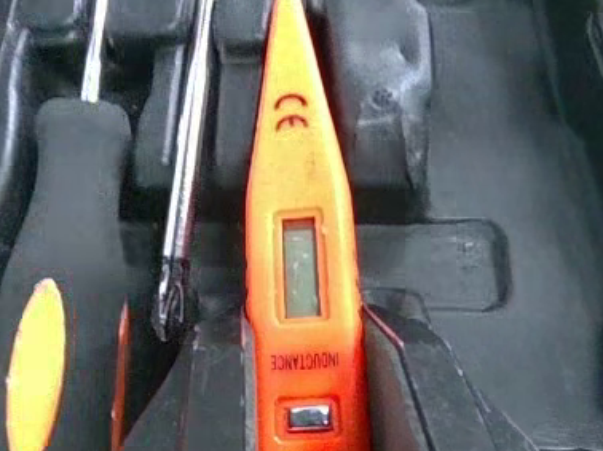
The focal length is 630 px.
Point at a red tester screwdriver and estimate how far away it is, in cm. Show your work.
Location: (303, 294)
Edges: (247, 268), (356, 263)
Apparent size = sqrt((356 - 247)^2 + (268 - 263)^2) = 109 px
Actual size: about 1.5 cm
Depth = focal length * actual size / apparent size = 630 * 1.5 / 109 = 8.7 cm
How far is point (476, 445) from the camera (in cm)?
6.4
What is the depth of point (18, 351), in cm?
9.6
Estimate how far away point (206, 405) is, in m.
0.071
